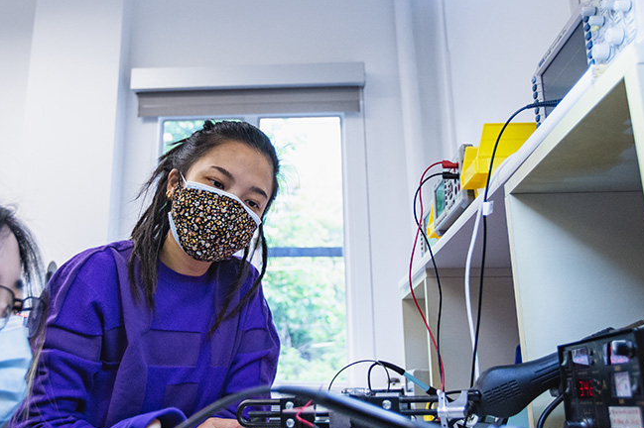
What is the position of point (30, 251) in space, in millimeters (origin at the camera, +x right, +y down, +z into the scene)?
(-400, 51, 845)

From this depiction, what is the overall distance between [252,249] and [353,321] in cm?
124

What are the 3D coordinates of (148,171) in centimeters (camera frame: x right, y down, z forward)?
(-75, -18, 270)

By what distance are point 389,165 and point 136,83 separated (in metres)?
1.13

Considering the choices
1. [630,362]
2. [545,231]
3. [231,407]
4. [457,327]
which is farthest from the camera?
[457,327]

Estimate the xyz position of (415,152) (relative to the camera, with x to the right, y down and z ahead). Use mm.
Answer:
(360, -247, 2634)

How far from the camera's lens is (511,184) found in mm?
972

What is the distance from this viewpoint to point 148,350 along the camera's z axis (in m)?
1.12

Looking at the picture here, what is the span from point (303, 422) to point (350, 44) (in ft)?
7.65

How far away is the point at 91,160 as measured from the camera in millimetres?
2538

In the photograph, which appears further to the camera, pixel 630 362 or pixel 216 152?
pixel 216 152

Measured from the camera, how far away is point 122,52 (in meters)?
2.70

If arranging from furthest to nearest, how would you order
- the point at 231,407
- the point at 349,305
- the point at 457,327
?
1. the point at 349,305
2. the point at 457,327
3. the point at 231,407

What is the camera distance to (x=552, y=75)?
116cm

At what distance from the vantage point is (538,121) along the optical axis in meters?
1.20

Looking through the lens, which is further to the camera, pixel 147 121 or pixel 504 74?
pixel 147 121

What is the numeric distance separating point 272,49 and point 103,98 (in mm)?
770

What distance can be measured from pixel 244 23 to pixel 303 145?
619 millimetres

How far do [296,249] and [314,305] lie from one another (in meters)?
0.24

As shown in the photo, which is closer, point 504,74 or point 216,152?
point 216,152

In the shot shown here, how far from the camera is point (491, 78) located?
84.0 inches

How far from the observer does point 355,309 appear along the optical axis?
103 inches

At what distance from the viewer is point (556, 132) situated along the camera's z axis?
78 centimetres
